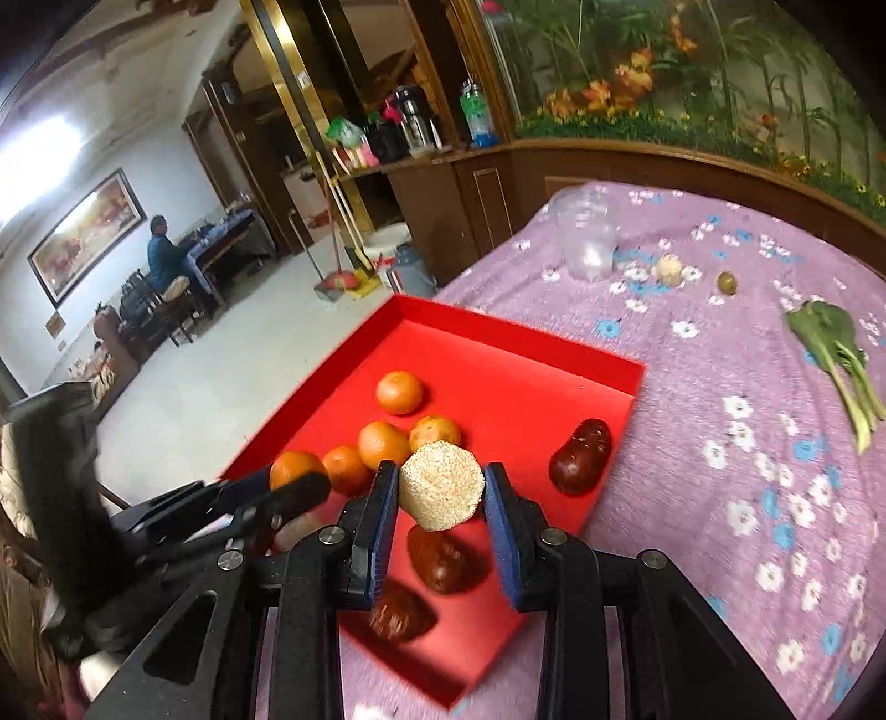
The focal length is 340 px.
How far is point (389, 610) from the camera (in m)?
0.15
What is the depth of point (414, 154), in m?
1.30
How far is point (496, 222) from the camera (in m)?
1.39
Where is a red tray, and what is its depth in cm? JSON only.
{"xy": [518, 388], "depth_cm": 25.1}
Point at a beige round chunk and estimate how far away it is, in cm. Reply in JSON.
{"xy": [441, 481], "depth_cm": 11.3}
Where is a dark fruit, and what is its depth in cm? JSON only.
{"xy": [444, 563], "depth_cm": 15.7}
